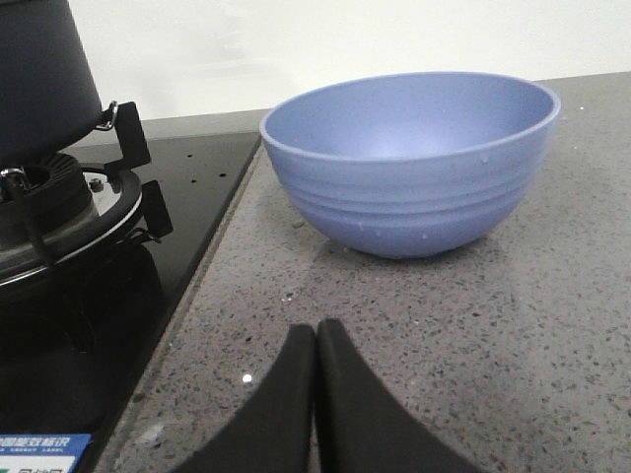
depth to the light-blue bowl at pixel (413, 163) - 18.8 cm
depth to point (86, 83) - 30.5 cm
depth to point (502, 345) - 19.8 cm
